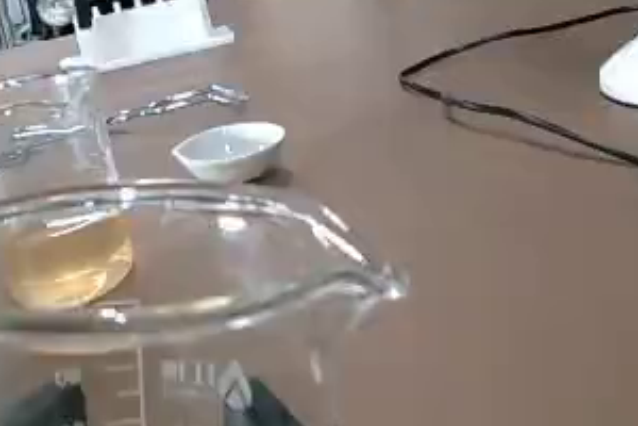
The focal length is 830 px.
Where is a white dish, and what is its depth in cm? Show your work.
Pixel: (234, 154)
Edges: (173, 152), (279, 152)
Apparent span = 279 − 173 = 106 px
Actual span ≈ 6.4 cm
Distance = focal length × actual span ÷ apparent span = 830 × 6.4 ÷ 106 = 50.1 cm
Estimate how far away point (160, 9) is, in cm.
102.1
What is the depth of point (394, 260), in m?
0.35
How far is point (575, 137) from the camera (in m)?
0.43
